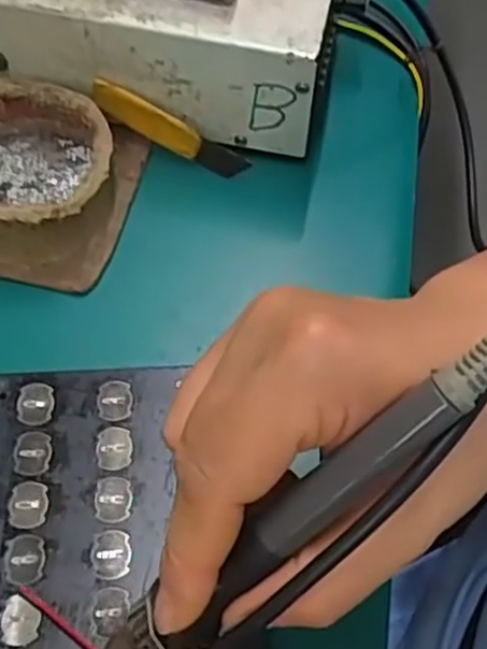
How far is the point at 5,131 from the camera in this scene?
402 millimetres

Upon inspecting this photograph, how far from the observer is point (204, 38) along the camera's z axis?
0.354m

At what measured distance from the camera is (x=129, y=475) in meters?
0.304

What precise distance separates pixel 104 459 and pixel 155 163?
0.164 metres

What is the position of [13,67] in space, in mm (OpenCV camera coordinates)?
(-112, -125, 391)

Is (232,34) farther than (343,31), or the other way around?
(343,31)

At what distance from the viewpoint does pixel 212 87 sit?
1.229 feet

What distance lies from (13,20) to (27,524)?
8.97 inches

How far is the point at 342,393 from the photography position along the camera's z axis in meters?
0.191

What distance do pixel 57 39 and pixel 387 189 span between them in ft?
0.589

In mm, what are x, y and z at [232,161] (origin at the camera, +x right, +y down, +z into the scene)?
(-5, -82, 398)

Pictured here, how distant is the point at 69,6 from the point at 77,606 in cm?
25.7

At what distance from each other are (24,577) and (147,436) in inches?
2.72

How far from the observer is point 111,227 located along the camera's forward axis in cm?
38.1

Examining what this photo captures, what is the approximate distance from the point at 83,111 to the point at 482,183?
0.399 meters

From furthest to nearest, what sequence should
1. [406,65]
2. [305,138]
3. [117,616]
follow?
[406,65], [305,138], [117,616]

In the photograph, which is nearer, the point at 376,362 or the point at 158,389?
the point at 376,362

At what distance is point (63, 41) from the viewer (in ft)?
1.216

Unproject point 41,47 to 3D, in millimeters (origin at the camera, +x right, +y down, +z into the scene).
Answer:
(-95, -130, 377)

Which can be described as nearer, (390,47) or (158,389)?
(158,389)

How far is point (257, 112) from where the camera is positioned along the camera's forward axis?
38.1 cm

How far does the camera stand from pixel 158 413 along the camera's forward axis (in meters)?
0.318

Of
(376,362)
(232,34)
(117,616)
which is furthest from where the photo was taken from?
(232,34)
